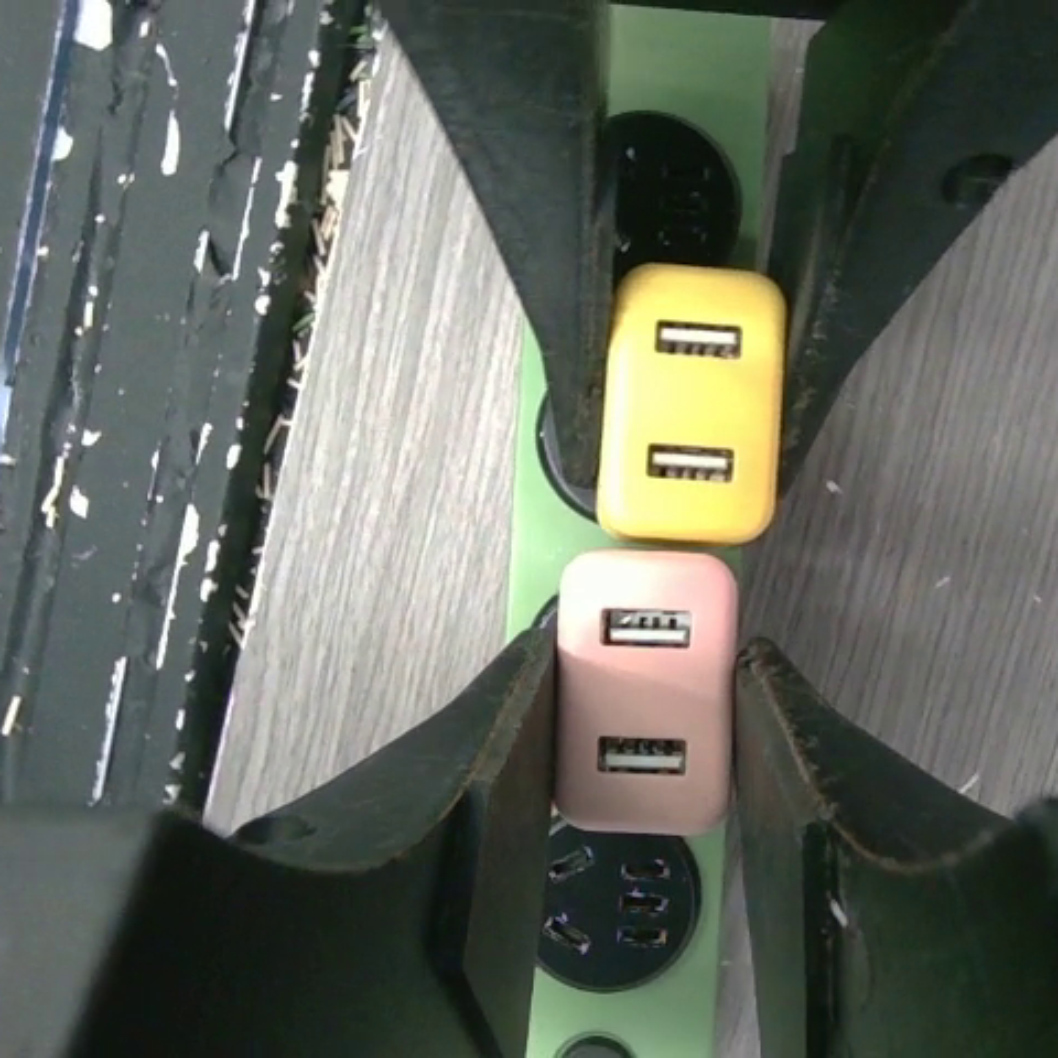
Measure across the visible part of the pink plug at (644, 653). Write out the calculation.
Actual span ≈ 3.9 cm
Endpoints: (636, 832), (650, 550)
Span in the image = √((650 − 636)² + (832 − 550)²) = 282 px
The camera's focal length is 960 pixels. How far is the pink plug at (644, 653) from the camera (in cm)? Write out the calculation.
Depth = focal length × actual span ÷ span in the image = 960 × 3.9 ÷ 282 = 13.3 cm
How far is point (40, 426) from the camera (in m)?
0.23
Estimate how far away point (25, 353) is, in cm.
22.8
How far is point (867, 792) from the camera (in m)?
0.08
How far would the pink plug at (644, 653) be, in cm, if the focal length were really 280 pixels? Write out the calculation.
Depth = focal length × actual span ÷ span in the image = 280 × 3.9 ÷ 282 = 3.9 cm
